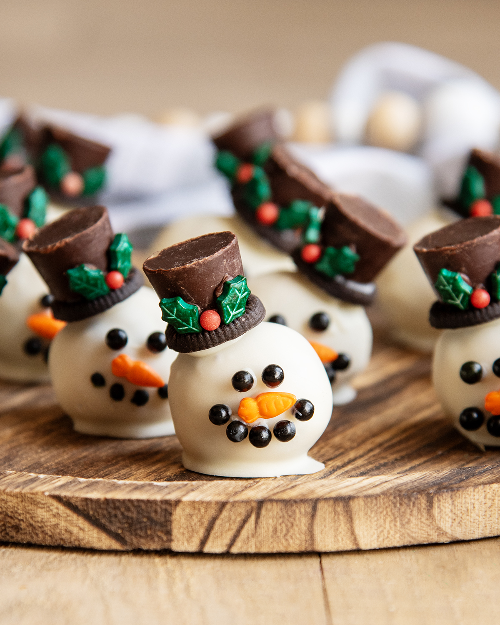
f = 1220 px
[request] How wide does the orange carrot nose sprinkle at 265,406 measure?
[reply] Best guess: 0.7 centimeters.
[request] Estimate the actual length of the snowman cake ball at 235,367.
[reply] Approximately 6.9 centimeters.
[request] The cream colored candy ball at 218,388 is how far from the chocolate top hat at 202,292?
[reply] The distance is about 2.7 centimeters.
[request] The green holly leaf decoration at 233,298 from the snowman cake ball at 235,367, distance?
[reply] ~1.9 centimeters
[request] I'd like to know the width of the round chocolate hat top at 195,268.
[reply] Something like 2.5 centimeters.
